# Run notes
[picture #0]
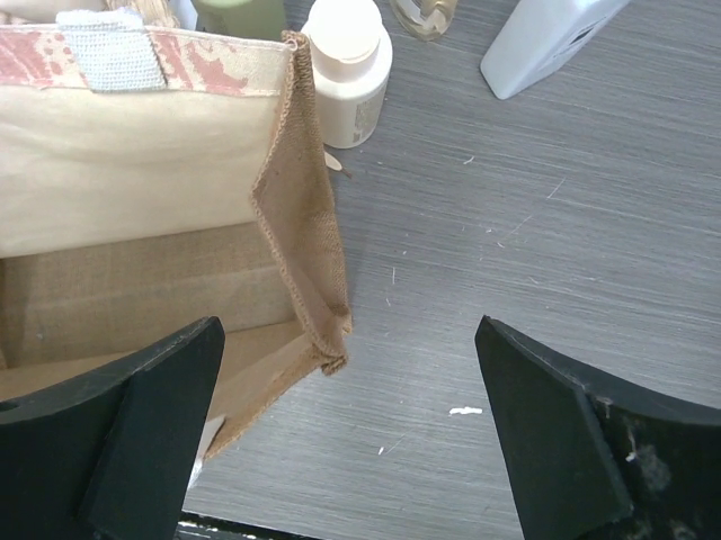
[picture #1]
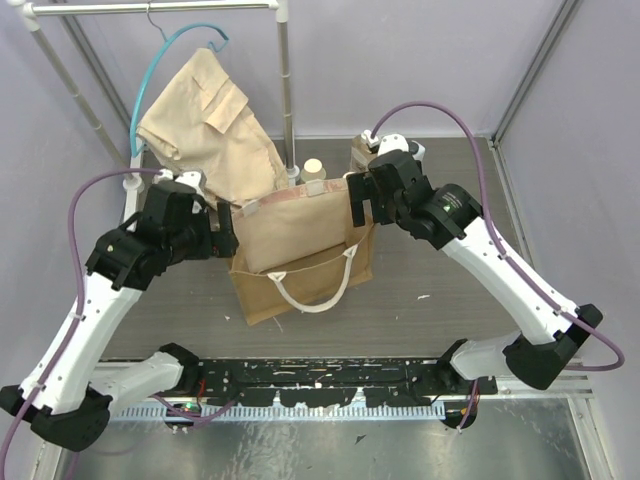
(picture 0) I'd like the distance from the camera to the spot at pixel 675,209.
About 44.4cm
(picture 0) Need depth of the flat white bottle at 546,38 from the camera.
About 32.8cm
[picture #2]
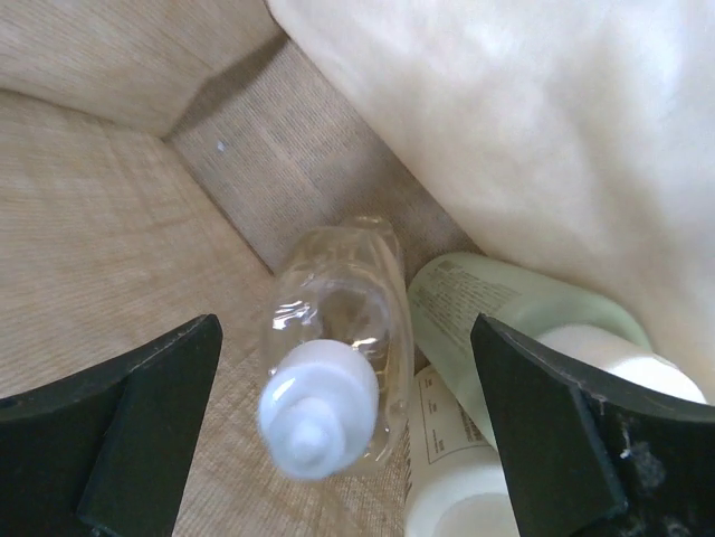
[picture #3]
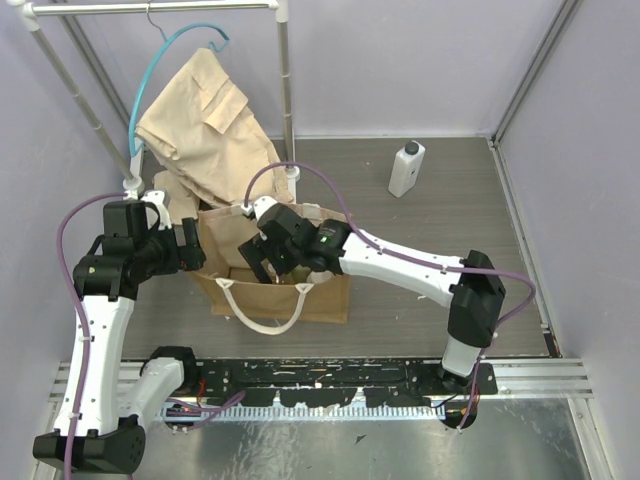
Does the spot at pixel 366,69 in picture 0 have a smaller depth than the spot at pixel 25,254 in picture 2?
No
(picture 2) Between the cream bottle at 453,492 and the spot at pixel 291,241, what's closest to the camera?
The cream bottle at 453,492
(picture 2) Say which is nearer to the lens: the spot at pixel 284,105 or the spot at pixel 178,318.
The spot at pixel 178,318
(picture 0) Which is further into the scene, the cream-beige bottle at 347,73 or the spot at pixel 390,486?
The spot at pixel 390,486
